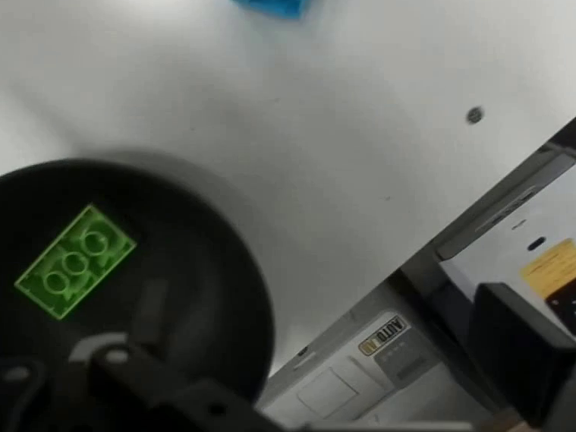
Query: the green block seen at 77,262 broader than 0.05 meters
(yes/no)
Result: no
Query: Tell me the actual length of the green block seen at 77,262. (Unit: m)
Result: 0.059 meters
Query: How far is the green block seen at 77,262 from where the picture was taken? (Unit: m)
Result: 0.293 meters
